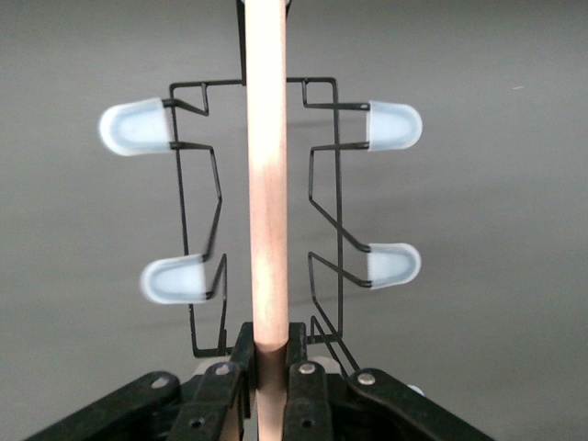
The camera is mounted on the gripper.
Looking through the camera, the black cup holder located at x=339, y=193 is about 19.0 inches away.
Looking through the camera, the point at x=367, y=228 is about 19.7 inches away.
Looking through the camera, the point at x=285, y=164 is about 5.2 inches away.
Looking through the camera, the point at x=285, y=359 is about 5.6 inches away.
